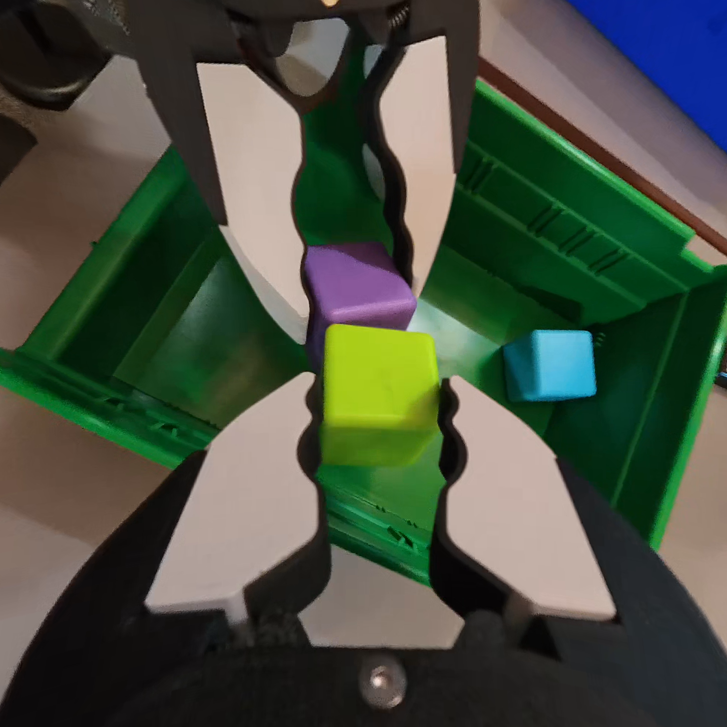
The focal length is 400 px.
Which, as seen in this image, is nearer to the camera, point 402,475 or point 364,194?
point 402,475

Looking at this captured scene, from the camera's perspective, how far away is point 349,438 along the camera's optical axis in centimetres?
13.9

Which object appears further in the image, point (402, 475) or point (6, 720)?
point (402, 475)

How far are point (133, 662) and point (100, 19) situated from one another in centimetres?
23.0

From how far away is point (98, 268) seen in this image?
204mm

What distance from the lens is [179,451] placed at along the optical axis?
15.0 centimetres

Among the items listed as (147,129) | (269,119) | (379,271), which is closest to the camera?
(269,119)

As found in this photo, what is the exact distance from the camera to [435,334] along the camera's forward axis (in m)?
0.28

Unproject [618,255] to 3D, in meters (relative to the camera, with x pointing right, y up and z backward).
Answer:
(0.149, 0.062, -0.234)

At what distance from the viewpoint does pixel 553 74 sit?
353 mm

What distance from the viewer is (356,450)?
14.8 centimetres

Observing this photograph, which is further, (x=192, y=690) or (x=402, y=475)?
(x=402, y=475)

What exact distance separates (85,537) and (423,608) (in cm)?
20.2

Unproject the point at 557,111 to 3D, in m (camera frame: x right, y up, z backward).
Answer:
(0.161, 0.205, -0.346)

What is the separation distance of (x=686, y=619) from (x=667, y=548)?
0.30 metres

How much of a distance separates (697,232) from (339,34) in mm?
333

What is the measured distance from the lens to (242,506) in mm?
78

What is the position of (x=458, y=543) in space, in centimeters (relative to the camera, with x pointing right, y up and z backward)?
(1.7, -3.3, -6.9)

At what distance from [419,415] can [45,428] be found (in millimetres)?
219

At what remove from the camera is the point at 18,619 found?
0.681 feet

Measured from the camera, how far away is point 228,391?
249 millimetres

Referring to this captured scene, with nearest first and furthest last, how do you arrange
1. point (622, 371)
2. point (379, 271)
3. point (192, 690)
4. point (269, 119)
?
point (192, 690), point (269, 119), point (379, 271), point (622, 371)

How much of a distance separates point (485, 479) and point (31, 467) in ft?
0.83
